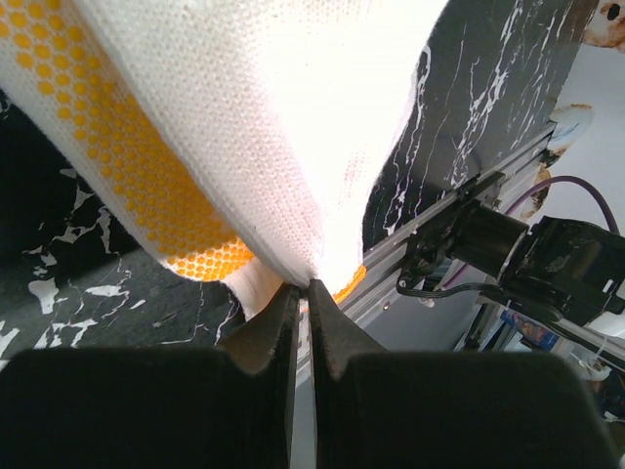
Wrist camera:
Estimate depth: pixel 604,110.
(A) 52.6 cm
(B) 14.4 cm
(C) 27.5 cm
(A)
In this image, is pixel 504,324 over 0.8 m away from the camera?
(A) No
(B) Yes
(B)
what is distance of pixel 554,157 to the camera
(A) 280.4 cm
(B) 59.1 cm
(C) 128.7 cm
(B)
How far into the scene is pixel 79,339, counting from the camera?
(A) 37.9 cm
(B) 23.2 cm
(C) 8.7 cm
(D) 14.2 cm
(D)
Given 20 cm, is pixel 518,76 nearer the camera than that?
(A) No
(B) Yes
(A)
